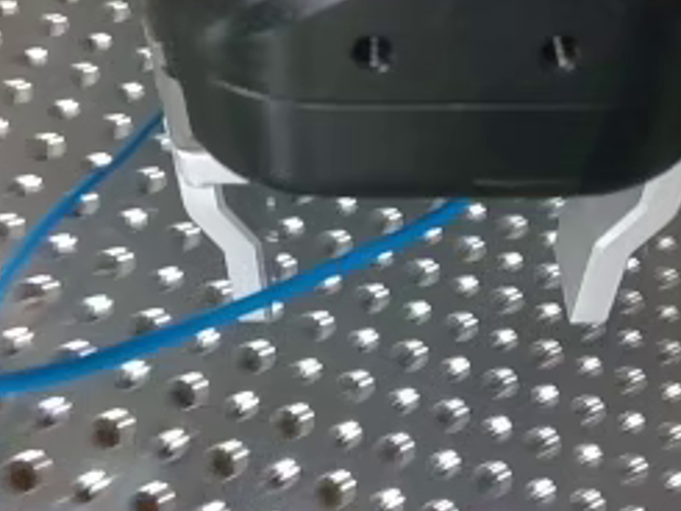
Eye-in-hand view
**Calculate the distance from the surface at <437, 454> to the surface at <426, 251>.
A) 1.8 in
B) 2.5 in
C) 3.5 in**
B)

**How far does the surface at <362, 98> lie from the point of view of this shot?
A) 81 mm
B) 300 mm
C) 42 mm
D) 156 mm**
A)

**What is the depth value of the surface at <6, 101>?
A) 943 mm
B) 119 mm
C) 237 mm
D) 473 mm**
C)

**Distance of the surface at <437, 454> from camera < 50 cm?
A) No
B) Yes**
B)

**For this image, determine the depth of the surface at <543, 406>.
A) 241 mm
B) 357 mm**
A)

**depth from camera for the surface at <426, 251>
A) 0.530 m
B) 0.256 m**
B)

